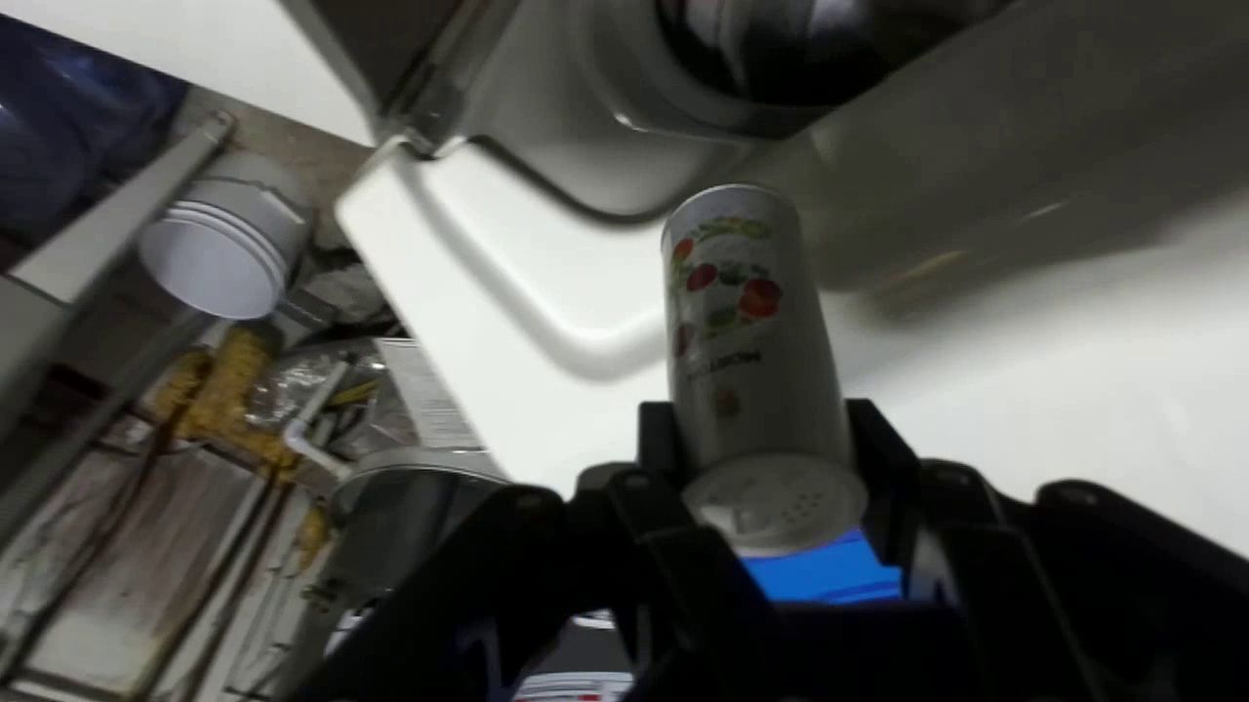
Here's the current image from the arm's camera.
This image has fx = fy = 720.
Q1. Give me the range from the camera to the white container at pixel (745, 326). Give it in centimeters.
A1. about 15.4 centimeters

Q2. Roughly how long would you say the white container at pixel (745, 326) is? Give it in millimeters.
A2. about 91 millimeters

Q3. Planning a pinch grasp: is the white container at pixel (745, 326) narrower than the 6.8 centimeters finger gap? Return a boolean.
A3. true

